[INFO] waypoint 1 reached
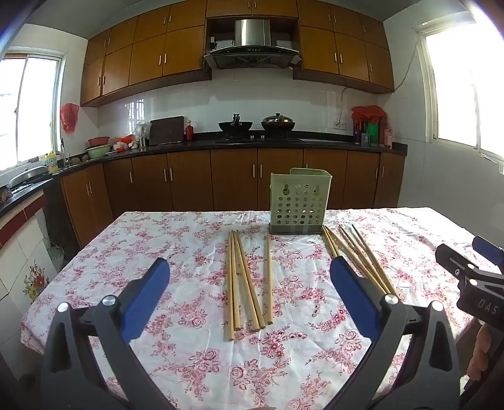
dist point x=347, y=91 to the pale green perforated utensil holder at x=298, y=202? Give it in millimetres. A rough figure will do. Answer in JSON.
{"result_mm": 2173}
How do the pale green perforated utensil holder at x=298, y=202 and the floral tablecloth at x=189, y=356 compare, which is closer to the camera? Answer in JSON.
{"result": "floral tablecloth"}
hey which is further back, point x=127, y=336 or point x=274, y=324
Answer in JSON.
{"result": "point x=274, y=324"}
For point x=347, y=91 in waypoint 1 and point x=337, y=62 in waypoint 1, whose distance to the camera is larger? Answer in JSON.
{"result": "point x=347, y=91 in waypoint 1"}
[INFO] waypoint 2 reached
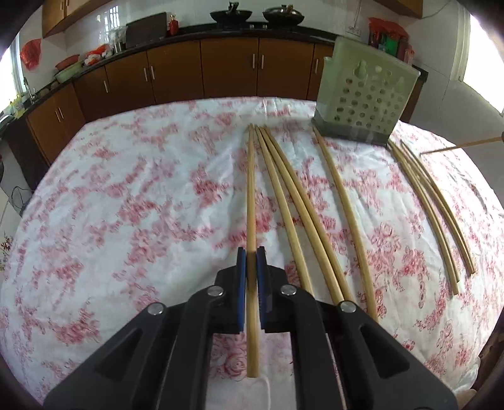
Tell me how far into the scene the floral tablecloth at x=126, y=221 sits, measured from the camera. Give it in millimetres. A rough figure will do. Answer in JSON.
{"result_mm": 150}
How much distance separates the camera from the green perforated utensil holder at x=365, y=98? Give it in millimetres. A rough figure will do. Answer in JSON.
{"result_mm": 190}
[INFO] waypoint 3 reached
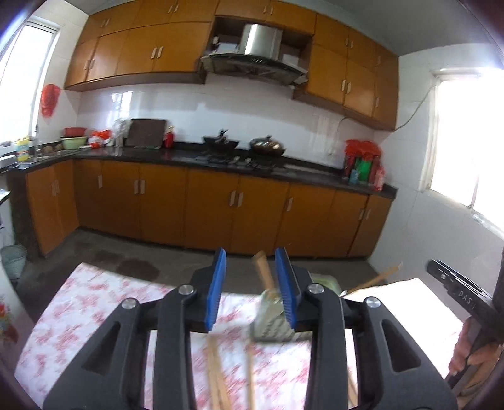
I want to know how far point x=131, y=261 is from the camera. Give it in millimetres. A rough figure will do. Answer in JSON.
{"result_mm": 1266}
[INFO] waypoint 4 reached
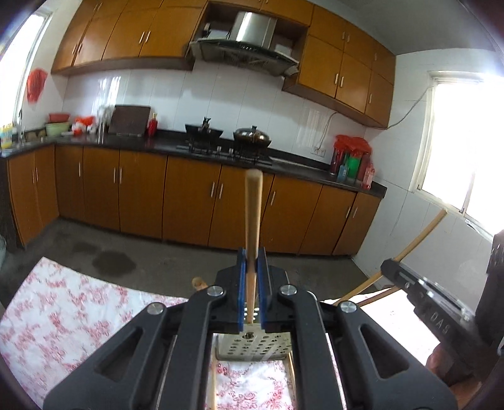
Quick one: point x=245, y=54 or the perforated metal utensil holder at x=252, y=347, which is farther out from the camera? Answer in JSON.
{"result": "point x=245, y=54"}
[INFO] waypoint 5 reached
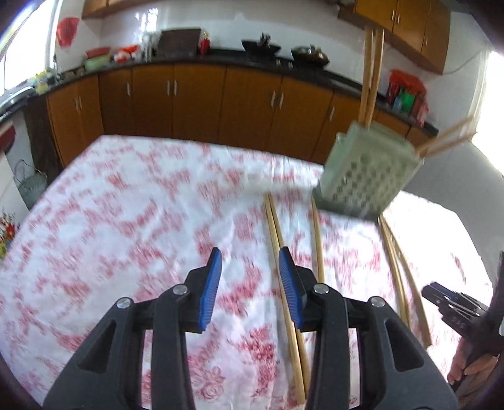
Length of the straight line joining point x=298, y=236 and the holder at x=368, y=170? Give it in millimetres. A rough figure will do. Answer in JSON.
{"result_mm": 131}
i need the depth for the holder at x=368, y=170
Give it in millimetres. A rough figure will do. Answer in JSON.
{"result_mm": 223}
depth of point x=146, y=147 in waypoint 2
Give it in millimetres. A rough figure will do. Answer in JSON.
{"result_mm": 219}
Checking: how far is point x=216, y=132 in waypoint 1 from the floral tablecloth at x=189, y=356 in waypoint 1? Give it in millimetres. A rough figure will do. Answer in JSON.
{"result_mm": 2054}
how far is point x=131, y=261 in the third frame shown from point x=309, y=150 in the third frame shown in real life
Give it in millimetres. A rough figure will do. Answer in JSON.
{"result_mm": 1971}
